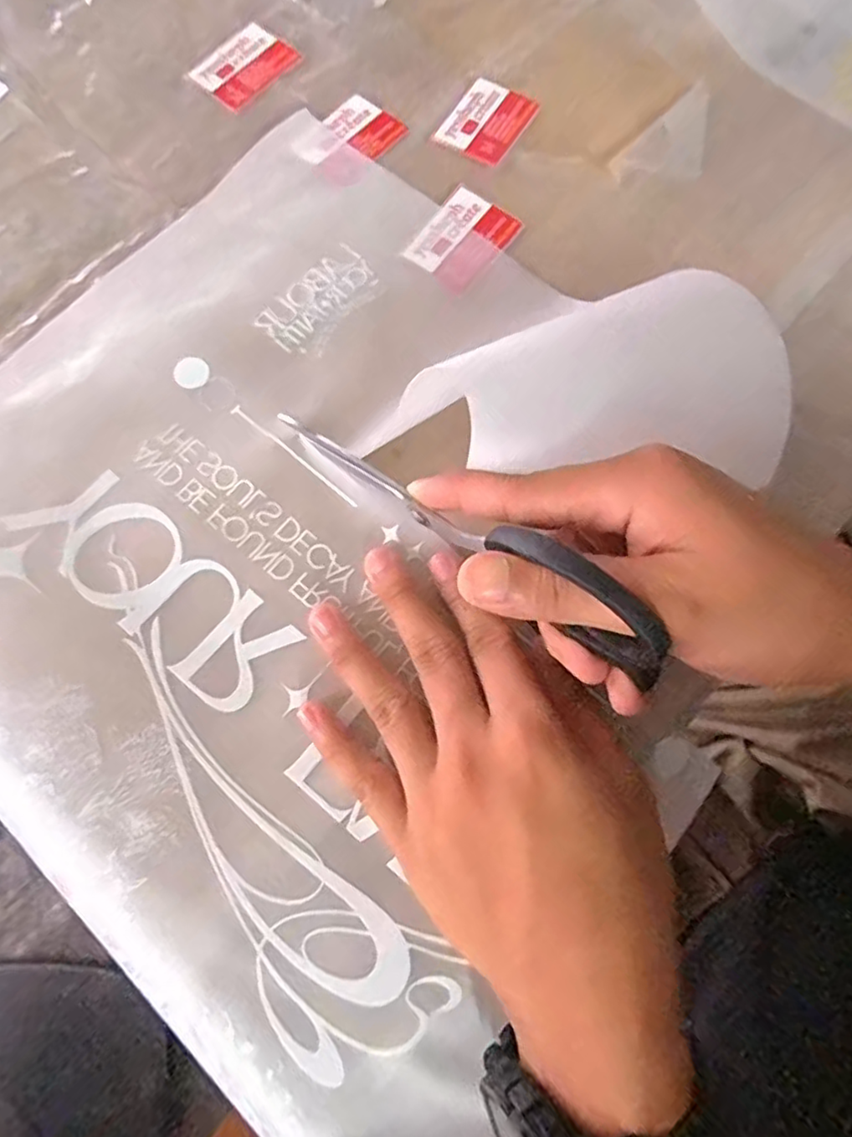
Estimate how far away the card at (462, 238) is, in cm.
31.0
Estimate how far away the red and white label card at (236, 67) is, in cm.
34.0
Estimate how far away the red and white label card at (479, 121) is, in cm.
32.9
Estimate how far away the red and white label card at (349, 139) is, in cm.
32.6
